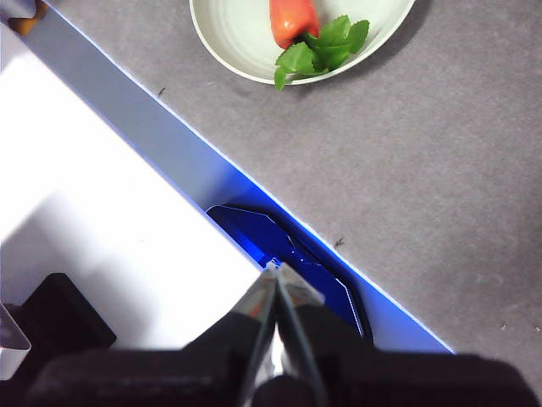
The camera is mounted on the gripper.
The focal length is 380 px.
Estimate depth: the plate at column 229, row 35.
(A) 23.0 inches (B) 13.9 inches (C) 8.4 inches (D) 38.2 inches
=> (B) 13.9 inches
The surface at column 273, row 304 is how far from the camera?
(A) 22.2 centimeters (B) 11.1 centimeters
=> (B) 11.1 centimeters
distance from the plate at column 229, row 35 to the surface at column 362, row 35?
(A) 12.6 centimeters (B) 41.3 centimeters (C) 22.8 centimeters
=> (A) 12.6 centimeters
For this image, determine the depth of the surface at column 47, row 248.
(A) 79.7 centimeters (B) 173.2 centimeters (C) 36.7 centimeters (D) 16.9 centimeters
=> (C) 36.7 centimeters
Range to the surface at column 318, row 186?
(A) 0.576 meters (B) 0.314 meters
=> (B) 0.314 meters
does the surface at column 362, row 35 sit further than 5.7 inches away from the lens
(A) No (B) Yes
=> (B) Yes
